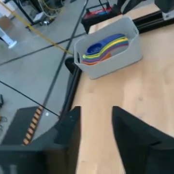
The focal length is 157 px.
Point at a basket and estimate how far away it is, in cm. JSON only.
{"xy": [108, 60], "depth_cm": 44.7}
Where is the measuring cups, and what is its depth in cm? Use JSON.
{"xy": [105, 48], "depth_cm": 45.8}
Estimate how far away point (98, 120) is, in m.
0.398
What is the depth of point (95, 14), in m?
1.821
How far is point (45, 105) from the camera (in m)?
1.924
